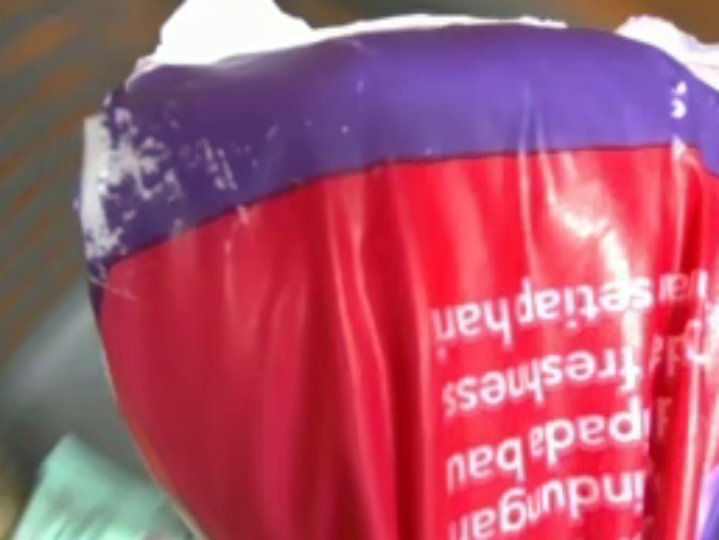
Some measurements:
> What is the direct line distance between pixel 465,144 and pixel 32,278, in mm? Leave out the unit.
397
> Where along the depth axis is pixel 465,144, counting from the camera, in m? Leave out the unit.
0.069
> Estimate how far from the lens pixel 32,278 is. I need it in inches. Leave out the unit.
17.1
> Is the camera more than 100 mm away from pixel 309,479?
No
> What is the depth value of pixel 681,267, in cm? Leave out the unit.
6.9
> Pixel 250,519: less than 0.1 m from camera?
Yes
